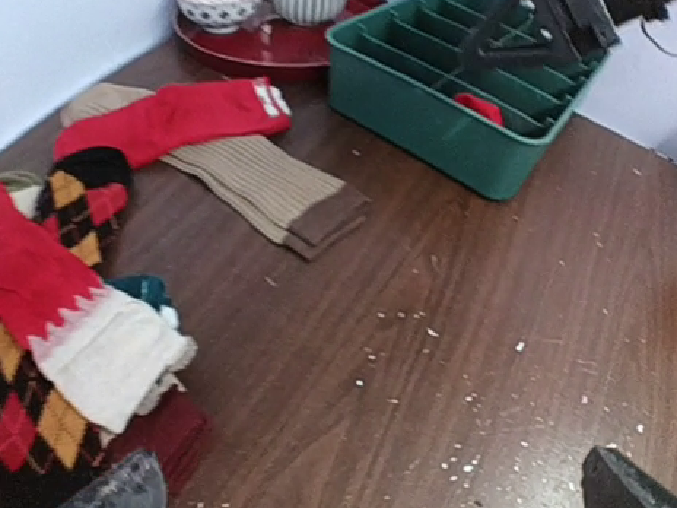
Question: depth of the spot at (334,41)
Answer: 42.7 centimetres, roughly.

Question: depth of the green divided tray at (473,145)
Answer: 39.9 centimetres, roughly.

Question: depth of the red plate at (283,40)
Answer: 58.3 centimetres, roughly.

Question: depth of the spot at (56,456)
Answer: 24.9 centimetres, roughly.

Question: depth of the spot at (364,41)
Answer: 47.5 centimetres, roughly.

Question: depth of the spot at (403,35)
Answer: 50.5 centimetres, roughly.

